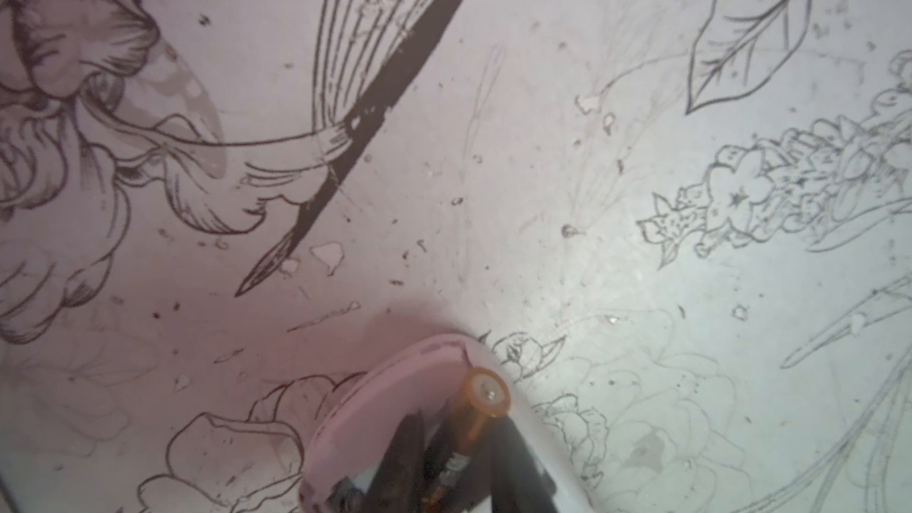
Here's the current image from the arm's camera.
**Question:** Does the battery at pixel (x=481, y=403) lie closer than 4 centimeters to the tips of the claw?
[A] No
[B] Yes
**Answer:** [B] Yes

